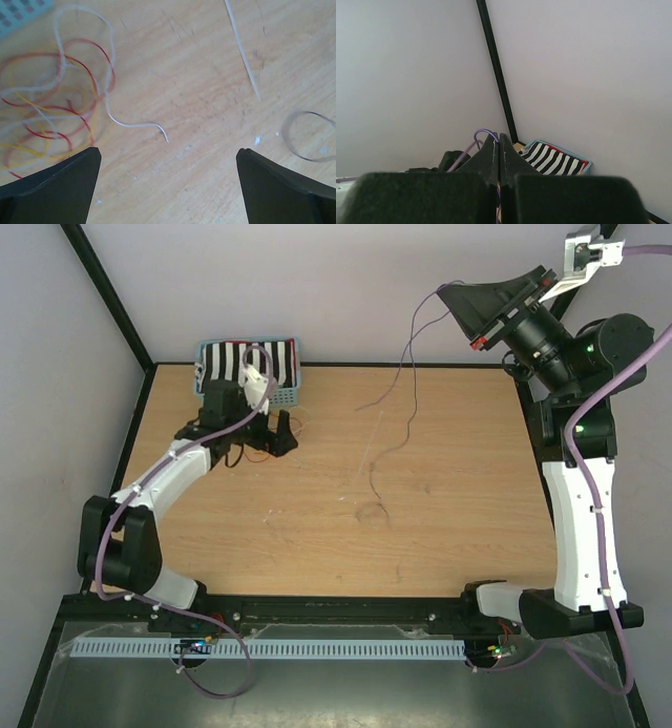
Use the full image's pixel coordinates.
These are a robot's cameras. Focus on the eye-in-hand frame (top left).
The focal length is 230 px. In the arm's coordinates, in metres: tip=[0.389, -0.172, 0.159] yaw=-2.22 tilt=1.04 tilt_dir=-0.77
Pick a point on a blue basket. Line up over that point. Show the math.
Blue basket: at (12, 9)
Spot straight below the gripper: (137, 159)
Error right in the image ≈ -0.140 m
Error up in the image ≈ 0.156 m
Image right, in the arm's axes = (cos(yaw), sin(yaw)) = (cos(-2.22), sin(-2.22)) = (-0.605, -0.797)
Image up, in the arm's axes = (-sin(yaw), cos(yaw)) = (0.797, -0.605)
Move = error right × image right + error up × image up = -0.140 × (-0.605, -0.797) + 0.156 × (0.797, -0.605) = (0.209, 0.017) m
New position = tip + move = (0.389, -0.172) + (0.209, 0.017) = (0.598, -0.155) m
Length of the move = √(0.209² + 0.017²) = 0.210 m
Lined up before moving (within 0.02 m)? 0.210 ≥ 0.02, so no
